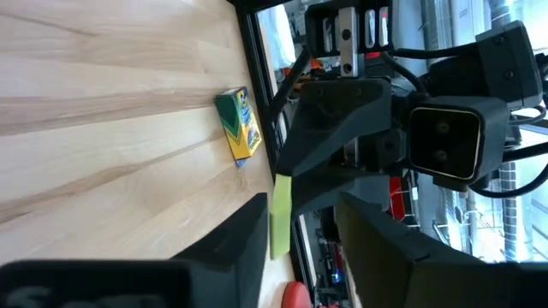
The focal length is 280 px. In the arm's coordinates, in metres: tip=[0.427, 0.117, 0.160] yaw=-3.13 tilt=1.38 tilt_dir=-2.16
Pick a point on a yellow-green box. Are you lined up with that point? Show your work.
Yellow-green box: pixel (238, 120)
Going straight down, the gripper lands at: (11, 241)
Offset right in the image ≈ 0.177 m
Offset up in the image ≈ 0.225 m
Image right, in the arm's axes = (cos(yaw), sin(yaw)) = (cos(-3.13), sin(-3.13)) = (-1.000, -0.012)
Image up, in the arm's axes = (-sin(yaw), cos(yaw)) = (0.012, -1.000)
Move = offset right × image right + offset up × image up = 0.177 × (-1.000, -0.012) + 0.225 × (0.012, -1.000) = (-0.174, -0.227) m
Goal = tip + move = (0.427, 0.117) + (-0.174, -0.227) = (0.253, -0.110) m
Length of the move = √((-0.174)² + (-0.227)²) = 0.286 m
Lined up (within 0.02 m)? 0.286 ≥ 0.02, so no
